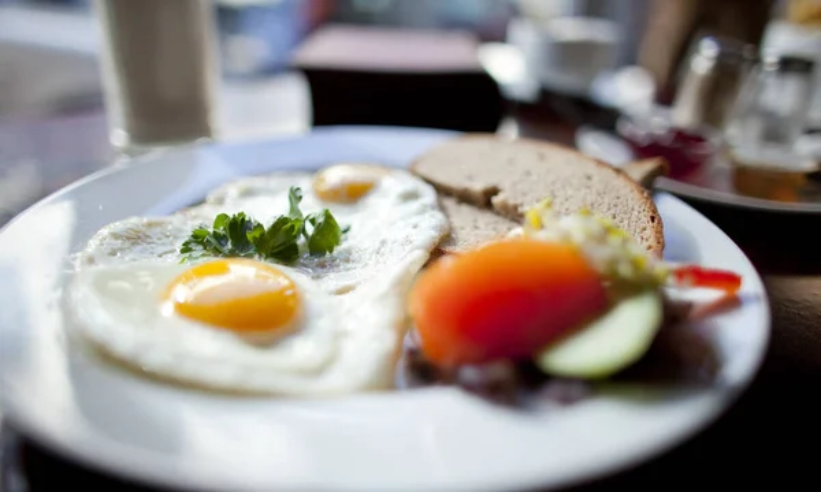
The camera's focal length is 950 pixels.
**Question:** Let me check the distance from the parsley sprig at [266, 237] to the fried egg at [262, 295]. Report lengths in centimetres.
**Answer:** 4 centimetres

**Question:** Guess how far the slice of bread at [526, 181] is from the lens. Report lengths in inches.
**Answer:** 17 inches

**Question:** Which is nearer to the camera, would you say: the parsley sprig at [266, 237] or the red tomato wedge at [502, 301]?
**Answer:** the red tomato wedge

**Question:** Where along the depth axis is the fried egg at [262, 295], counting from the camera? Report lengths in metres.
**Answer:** 0.31 metres

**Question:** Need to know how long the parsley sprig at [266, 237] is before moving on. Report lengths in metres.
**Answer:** 0.06 metres

